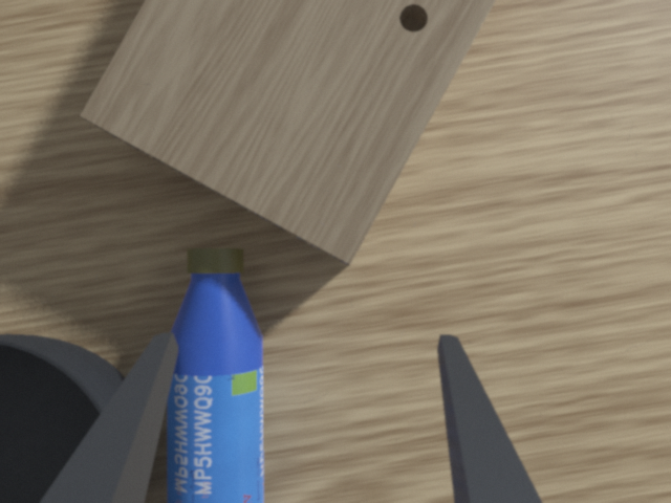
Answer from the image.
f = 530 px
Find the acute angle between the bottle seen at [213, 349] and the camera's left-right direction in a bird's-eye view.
90 deg.

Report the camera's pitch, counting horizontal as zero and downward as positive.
88 deg.

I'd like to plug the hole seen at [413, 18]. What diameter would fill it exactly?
0.5 inches.

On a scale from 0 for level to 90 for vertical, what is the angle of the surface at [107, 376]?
82 deg.

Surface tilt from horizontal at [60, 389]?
0 deg.

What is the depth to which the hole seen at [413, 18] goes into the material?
0.5 inches.

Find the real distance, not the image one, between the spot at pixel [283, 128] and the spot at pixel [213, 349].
4.5 inches.

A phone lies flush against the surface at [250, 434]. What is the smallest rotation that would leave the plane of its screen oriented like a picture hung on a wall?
33 deg.

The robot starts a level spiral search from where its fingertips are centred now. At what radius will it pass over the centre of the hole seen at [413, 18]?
5.6 inches.

